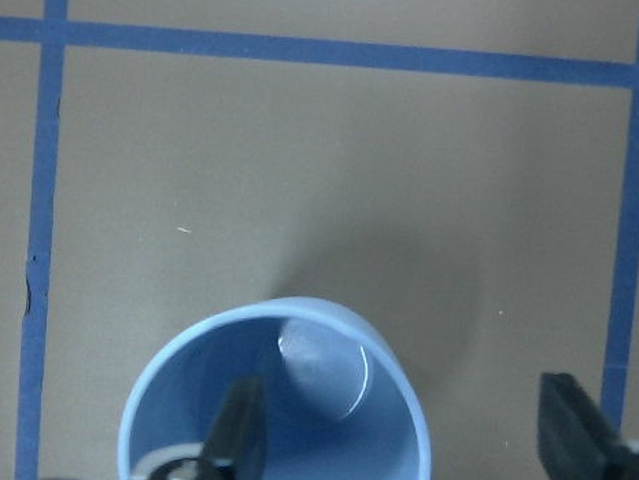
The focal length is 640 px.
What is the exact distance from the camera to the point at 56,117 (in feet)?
0.950

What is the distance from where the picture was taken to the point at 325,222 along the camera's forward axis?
28.4 cm

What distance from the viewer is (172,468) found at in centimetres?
10.8

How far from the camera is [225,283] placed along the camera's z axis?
28.9 centimetres

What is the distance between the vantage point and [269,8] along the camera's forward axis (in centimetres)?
28.2

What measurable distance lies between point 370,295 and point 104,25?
0.167 metres

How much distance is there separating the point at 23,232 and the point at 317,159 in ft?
0.448

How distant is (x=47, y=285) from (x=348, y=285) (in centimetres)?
13.7

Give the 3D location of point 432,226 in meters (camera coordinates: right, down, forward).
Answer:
(0.050, -0.006, 0.280)

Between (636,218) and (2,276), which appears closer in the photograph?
(636,218)

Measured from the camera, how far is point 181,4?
28.4cm

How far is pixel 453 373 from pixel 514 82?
13.1 cm

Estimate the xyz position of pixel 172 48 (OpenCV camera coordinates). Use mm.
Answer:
(-65, -84, 285)

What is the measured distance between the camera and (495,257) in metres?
0.278

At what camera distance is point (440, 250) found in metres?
0.280

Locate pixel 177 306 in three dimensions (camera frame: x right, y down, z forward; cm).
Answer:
(-6.4, 3.0, 29.1)

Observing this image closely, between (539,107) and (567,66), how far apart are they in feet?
0.069

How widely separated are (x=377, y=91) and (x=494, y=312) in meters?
0.110

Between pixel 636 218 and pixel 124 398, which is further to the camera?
pixel 124 398

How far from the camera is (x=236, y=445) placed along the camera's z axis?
11.8 centimetres
